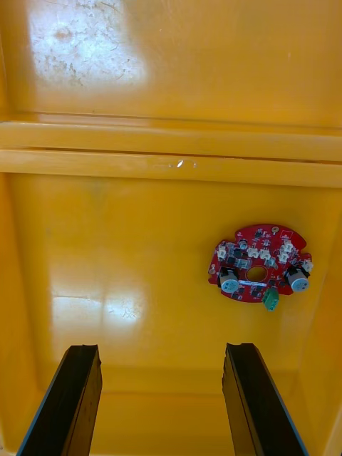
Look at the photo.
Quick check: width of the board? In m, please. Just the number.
0.087
